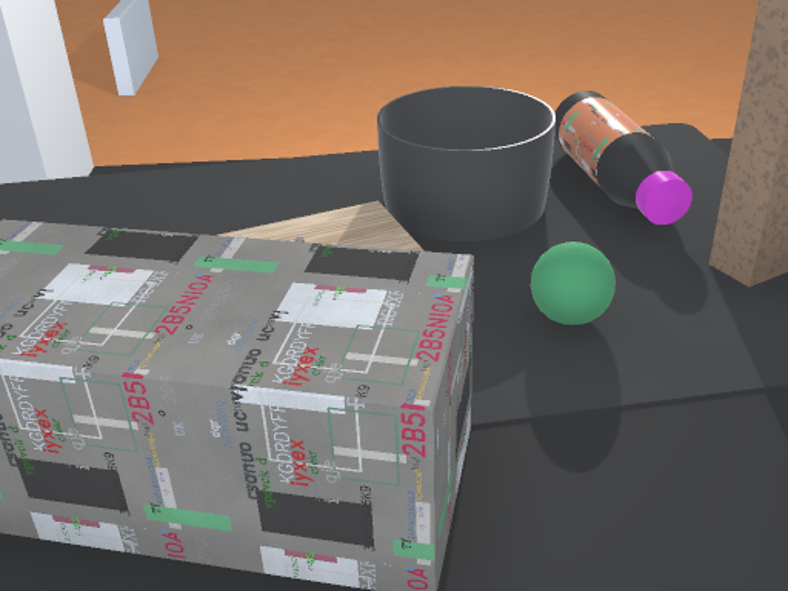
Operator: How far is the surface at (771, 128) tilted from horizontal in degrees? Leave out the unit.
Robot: 90
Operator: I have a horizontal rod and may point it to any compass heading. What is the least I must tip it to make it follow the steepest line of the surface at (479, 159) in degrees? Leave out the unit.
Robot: 89
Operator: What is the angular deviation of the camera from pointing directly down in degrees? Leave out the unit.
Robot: 57
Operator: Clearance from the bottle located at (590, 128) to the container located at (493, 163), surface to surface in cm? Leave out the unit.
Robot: 3
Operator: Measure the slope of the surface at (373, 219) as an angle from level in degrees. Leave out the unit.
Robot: 0
